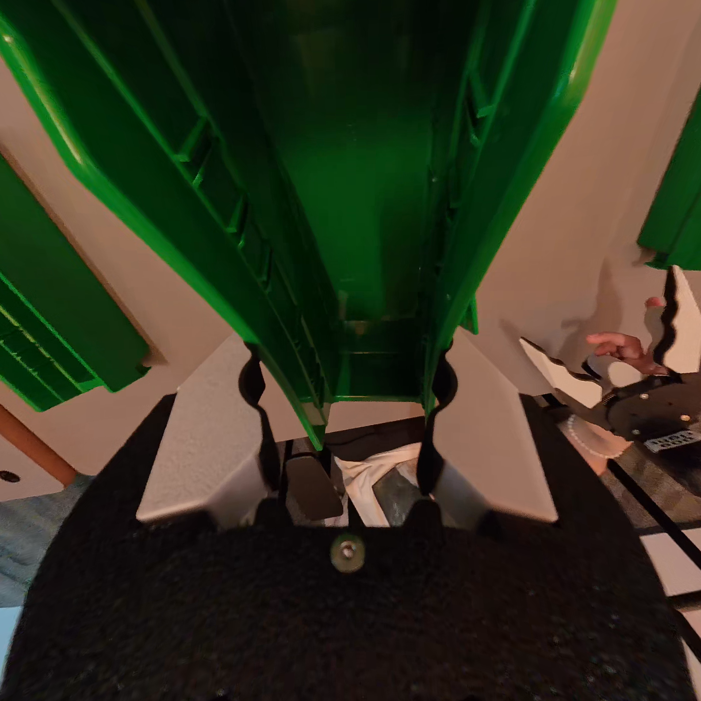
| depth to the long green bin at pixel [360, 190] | 15.9 cm |
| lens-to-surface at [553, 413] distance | 54.8 cm |
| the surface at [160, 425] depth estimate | 7.8 cm |
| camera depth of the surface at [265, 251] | 12.7 cm |
